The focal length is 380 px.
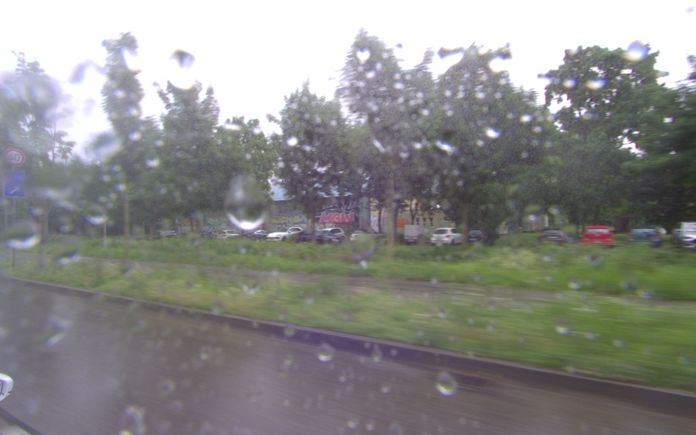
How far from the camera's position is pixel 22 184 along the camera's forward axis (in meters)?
14.1

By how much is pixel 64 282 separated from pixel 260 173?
107ft

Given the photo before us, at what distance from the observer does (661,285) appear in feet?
26.0

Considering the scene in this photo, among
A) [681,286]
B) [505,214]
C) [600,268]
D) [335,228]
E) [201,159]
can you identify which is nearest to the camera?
[681,286]

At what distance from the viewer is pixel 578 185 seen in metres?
30.3

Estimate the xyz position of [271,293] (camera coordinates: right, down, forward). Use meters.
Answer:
(-1.49, 1.43, 7.43)

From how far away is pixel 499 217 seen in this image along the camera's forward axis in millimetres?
33574

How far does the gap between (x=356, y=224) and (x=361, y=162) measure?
108 ft

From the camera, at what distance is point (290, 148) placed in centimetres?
2254

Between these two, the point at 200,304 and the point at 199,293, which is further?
the point at 199,293

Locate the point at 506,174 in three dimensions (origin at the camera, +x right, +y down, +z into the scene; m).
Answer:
(6.86, -1.79, 16.58)

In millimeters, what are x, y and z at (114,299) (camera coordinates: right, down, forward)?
(-5214, 1760, 8556)

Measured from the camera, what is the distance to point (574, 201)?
99.2 feet

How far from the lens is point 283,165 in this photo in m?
23.3

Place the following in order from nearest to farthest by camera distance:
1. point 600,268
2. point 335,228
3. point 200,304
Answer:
point 200,304 → point 600,268 → point 335,228

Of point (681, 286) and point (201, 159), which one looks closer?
point (681, 286)

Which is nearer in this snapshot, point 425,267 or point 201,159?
point 425,267

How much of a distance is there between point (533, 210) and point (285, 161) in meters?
22.8

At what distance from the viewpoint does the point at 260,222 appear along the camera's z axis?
177 ft

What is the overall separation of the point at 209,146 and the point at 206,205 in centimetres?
263

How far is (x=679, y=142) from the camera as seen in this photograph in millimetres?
14631

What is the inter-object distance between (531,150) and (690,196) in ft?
56.8

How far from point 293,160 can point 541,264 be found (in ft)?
51.2
